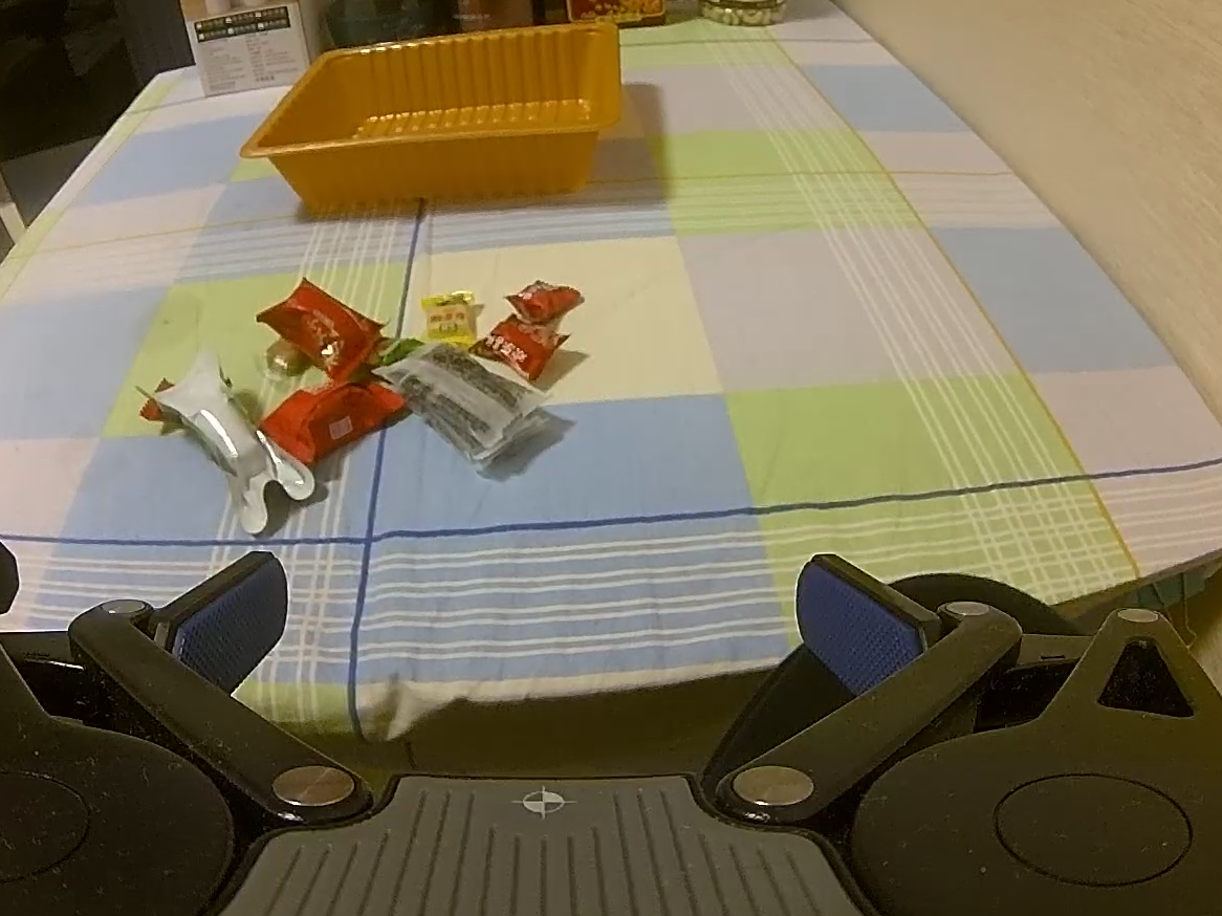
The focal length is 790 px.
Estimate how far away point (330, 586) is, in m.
0.329
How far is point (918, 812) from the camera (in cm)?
5.1
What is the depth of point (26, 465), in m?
0.392
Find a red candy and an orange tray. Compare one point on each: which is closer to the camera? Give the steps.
Red candy: pixel (523, 344), depth: about 41.5 cm
Orange tray: pixel (500, 93), depth: about 66.9 cm
Depths: 41.5 < 66.9
Closer to the camera: red candy
